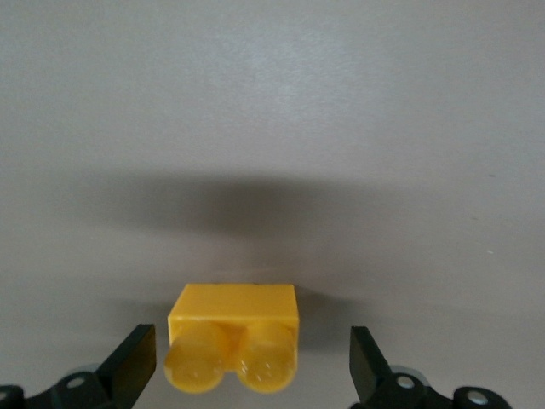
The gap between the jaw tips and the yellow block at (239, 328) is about 1.2 centimeters.
